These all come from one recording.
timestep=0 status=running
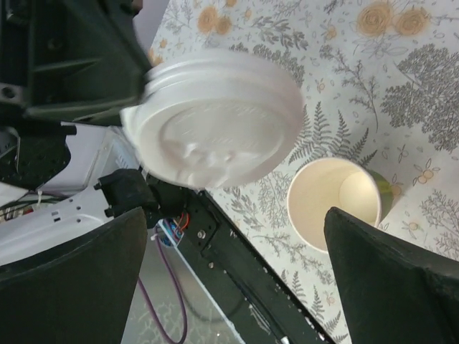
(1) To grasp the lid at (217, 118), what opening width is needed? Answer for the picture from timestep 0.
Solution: 0.080 metres
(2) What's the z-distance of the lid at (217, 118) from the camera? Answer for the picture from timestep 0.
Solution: 0.132 metres
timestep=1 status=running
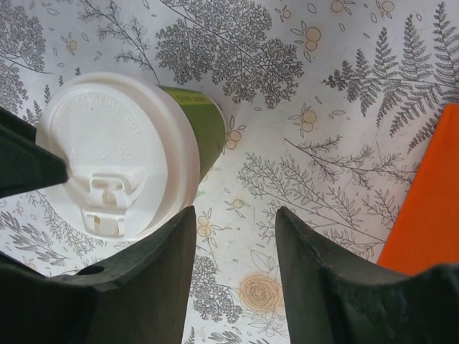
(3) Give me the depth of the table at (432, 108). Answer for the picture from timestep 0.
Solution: 0.323 metres
